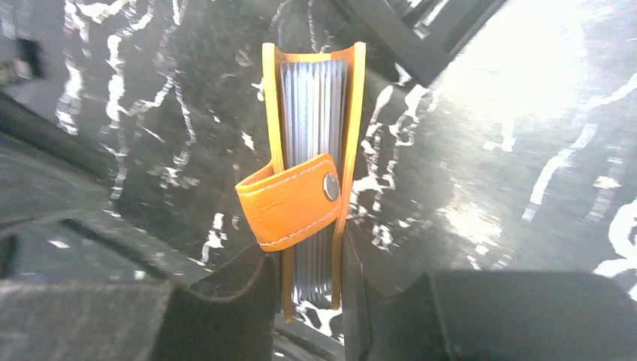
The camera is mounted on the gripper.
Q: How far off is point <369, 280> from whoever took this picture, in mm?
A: 76 mm.
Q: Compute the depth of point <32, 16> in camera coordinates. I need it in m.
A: 0.211 m.
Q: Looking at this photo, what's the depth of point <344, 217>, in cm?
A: 12.4 cm.
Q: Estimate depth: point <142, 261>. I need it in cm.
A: 25.1 cm.
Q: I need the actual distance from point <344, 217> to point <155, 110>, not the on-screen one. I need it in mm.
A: 153 mm.
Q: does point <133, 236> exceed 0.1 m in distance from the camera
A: Yes.
